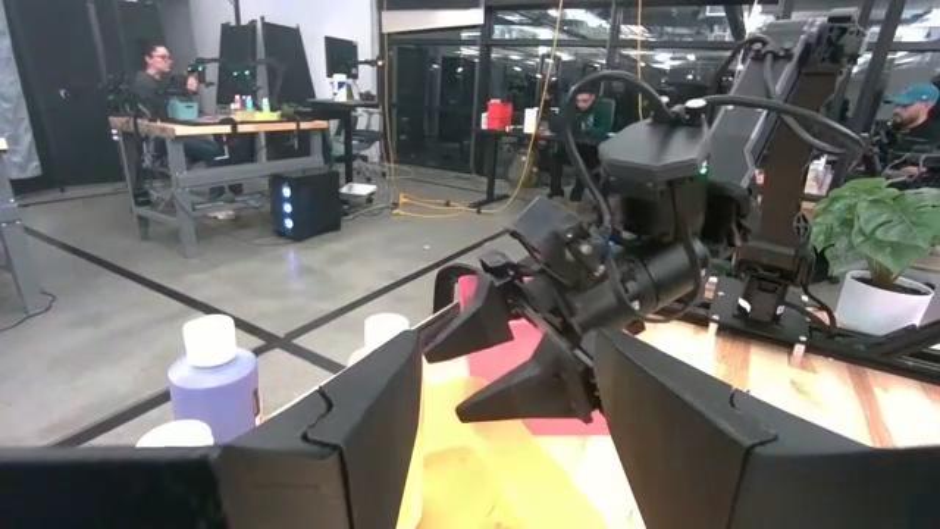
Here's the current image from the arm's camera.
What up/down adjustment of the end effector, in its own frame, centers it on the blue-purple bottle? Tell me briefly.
Should be 3.9in down.
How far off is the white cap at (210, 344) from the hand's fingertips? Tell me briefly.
Close to 9.4in.
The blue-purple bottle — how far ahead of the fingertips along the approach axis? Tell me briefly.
Estimated 5.7in.
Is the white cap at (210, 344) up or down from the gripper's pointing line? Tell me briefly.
Shift down.
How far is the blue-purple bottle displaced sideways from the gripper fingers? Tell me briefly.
From here, 6.5in left.
